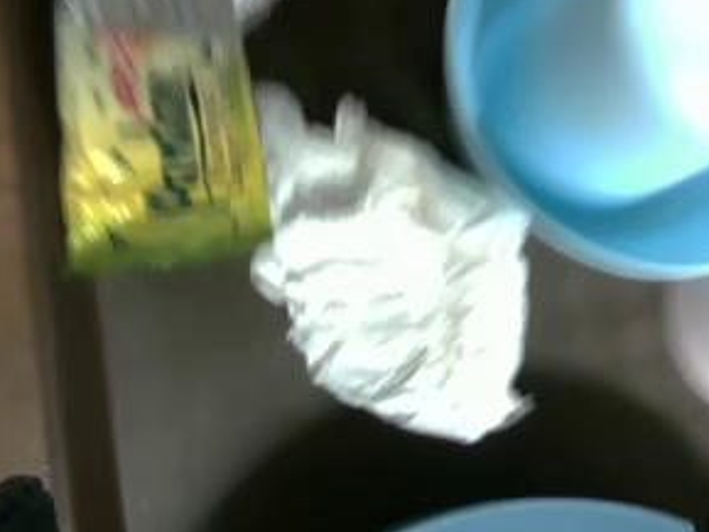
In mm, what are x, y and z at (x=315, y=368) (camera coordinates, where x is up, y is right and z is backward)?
(-29, -11, -226)

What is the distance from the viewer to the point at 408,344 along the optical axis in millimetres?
221

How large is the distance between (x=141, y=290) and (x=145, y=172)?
3.5cm

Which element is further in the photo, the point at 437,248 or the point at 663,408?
the point at 663,408

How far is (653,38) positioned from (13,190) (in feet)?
0.57

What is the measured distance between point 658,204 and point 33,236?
17.8 centimetres

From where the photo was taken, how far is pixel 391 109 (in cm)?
24.5

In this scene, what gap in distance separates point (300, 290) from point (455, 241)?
0.139 feet

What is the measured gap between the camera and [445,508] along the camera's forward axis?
0.802 feet

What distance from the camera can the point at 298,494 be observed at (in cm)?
23.9

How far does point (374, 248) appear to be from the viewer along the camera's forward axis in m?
0.21

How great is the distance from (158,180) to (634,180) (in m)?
0.13

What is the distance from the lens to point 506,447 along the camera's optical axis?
0.25 meters

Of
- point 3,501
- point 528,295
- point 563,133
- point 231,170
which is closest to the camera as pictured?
point 3,501

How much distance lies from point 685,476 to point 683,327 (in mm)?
48

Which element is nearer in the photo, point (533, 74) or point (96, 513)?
point (533, 74)

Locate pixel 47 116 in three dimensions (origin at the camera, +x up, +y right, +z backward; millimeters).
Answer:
(43, -89, -231)

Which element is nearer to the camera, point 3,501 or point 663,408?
point 3,501

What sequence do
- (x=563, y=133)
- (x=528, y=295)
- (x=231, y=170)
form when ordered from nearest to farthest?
(x=563, y=133) → (x=231, y=170) → (x=528, y=295)

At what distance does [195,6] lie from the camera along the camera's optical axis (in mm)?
222

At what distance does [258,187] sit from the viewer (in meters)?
0.22

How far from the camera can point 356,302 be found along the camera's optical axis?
213 millimetres

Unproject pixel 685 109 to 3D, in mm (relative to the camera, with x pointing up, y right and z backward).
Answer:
(33, 70, -166)
